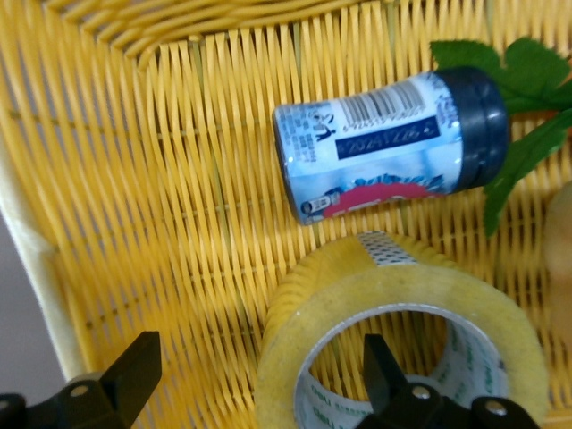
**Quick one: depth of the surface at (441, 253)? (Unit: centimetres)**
~16.5 centimetres

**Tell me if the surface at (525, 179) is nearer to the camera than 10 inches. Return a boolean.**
true

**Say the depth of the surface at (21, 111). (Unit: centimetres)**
~11.7 centimetres

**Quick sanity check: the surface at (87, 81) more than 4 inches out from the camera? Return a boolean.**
true

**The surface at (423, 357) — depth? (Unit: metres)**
~0.181 metres

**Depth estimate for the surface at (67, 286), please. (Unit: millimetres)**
~126 millimetres

